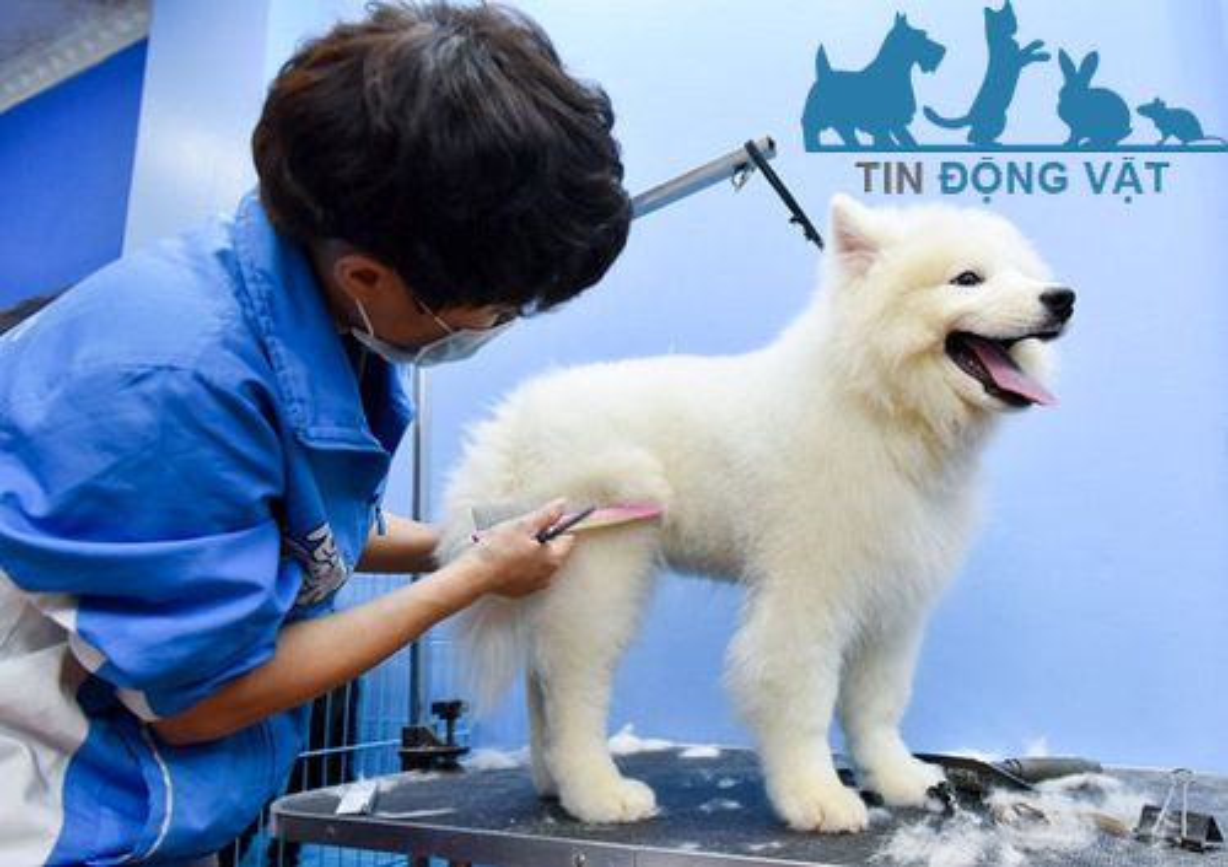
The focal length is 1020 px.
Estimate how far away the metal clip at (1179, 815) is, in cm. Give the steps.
Edges: (1133, 831), (1223, 831)
Physical span ≈ 10.7 cm
Span in pixels = 1223 - 1133 = 90 px
Distance from the camera = focal length × physical span / span in pixels = 1020 × 10.7 / 90 = 121.3 cm
